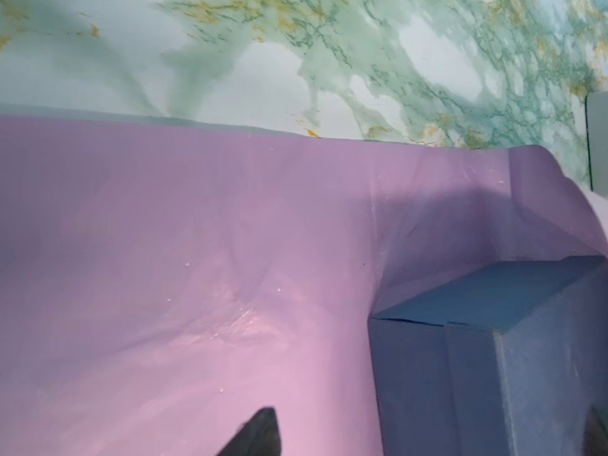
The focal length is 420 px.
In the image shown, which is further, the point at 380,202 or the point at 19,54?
the point at 380,202

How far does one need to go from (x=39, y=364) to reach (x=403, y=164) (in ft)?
0.535

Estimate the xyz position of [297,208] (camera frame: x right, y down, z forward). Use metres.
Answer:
(-0.001, -0.009, 0.191)

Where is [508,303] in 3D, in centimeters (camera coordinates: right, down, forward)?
(9.1, 3.2, 17.6)

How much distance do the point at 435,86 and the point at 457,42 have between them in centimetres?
4.5

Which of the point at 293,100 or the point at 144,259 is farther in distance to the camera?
the point at 293,100

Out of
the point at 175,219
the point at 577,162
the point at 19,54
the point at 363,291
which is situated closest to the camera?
the point at 19,54

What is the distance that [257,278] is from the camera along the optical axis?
0.181 metres

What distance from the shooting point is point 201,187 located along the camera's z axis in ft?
0.559

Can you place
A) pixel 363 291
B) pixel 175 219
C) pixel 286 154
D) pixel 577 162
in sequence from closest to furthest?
pixel 175 219 < pixel 286 154 < pixel 363 291 < pixel 577 162

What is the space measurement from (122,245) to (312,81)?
99mm

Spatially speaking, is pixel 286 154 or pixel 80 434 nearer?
pixel 80 434

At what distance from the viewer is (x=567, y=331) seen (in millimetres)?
178

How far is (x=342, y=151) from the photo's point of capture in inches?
8.11

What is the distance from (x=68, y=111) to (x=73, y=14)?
28 millimetres

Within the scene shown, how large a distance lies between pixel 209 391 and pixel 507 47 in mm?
301

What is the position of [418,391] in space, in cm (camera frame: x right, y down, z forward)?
(5.1, 6.6, 18.5)

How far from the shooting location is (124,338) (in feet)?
0.513

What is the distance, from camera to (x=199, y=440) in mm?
167

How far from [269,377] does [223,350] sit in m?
0.022

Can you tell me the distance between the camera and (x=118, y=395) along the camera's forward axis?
0.509 feet

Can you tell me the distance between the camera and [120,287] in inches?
6.14

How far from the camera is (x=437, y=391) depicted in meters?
0.175
